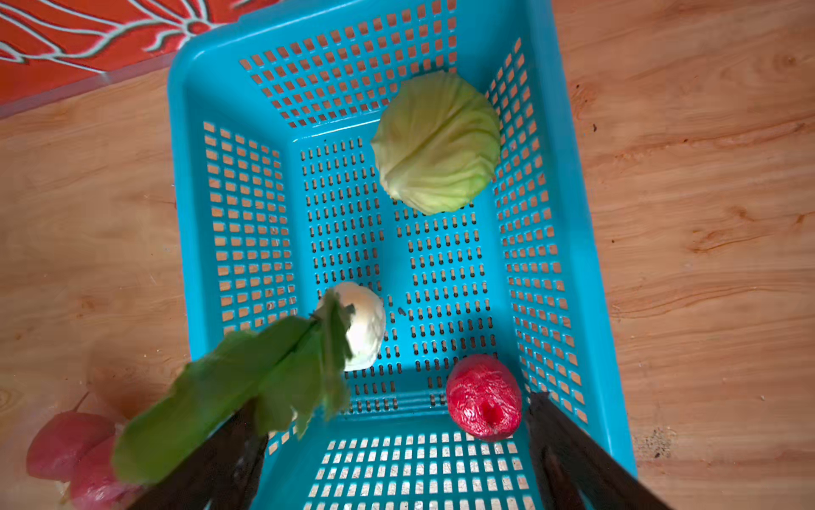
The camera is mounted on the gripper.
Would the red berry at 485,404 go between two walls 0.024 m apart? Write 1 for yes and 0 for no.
0
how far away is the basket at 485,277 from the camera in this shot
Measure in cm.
Around 26.6 cm
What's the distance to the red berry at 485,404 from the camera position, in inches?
Around 8.5 in
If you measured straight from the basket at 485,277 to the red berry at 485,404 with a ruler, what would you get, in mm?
Around 100 mm
